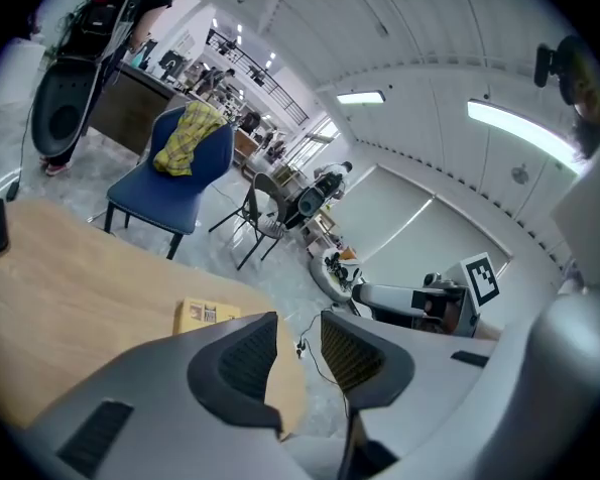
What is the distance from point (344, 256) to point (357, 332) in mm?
2339

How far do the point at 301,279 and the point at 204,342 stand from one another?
182.8cm

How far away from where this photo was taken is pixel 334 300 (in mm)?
2039

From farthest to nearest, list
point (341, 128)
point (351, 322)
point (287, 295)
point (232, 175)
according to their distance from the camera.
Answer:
point (341, 128)
point (232, 175)
point (287, 295)
point (351, 322)

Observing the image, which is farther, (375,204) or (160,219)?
(375,204)

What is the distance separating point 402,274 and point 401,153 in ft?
8.186

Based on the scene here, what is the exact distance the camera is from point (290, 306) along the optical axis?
1.337 m

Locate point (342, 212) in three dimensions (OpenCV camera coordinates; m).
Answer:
(0.965, -0.632, 3.386)

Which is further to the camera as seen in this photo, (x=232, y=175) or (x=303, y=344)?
(x=232, y=175)

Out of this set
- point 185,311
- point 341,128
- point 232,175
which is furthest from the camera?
point 341,128

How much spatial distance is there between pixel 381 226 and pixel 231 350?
3.091m

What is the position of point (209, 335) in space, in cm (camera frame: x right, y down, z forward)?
(-5.0, 5.3, 6.8)

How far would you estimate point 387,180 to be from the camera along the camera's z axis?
2.950 meters

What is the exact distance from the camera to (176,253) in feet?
2.695

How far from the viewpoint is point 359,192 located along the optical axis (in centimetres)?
330.0

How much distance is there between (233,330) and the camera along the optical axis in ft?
0.255

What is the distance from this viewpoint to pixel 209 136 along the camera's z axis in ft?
2.032

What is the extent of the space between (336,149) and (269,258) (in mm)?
3983

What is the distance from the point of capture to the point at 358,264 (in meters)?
2.209

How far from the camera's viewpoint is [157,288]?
278 millimetres

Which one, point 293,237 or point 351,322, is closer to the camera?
point 351,322

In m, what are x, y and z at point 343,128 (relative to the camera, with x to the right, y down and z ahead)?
(1.117, -2.850, 3.332)

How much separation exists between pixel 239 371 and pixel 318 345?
1415mm
